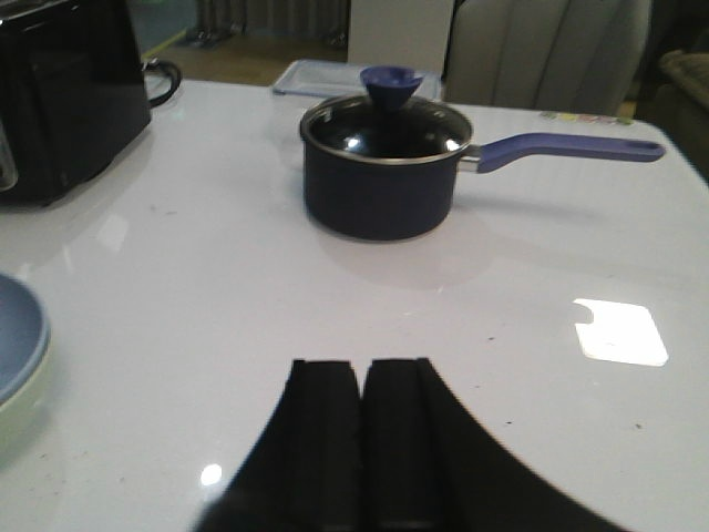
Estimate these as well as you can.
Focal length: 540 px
* **distance camera to the surface at [372, 157]:** 48.8 centimeters
* **less depth (the surface at [598, 133] vs the surface at [145, 311]):** The surface at [145, 311]
* **camera depth of the surface at [197, 478]:** 32.2 centimeters
* **the surface at [104, 411] depth (from camera):** 35.7 centimeters
* **straight-line distance the surface at [104, 411] to the surface at [145, 311]:** 9.9 centimeters
* **depth reading for the surface at [553, 325]:** 45.2 centimeters
* **est. distance the surface at [197, 478] to the surface at [553, 325]:** 29.7 centimeters
